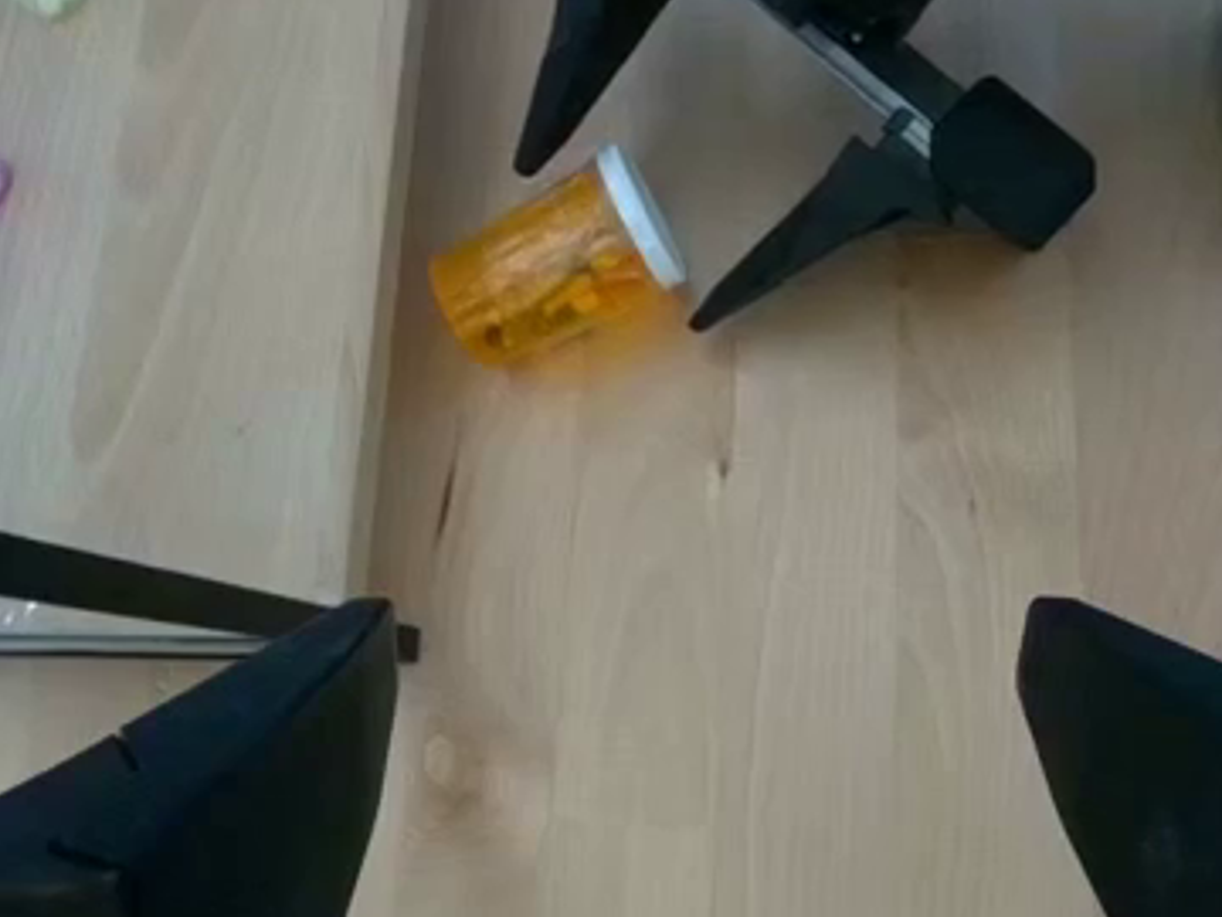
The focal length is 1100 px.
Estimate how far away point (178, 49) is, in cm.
37.0
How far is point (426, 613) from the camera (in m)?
0.337
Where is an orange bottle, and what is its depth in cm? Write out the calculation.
Position in the image: (571, 259)
Opposite edges: (460, 336), (653, 210)
Size in the image = √((653 − 460)² + (336 − 210)²) = 230 px
Actual size ≈ 6.8 cm
Depth = focal length × actual size / size in the image = 1100 × 6.8 / 230 = 32.5 cm
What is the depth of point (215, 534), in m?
0.313
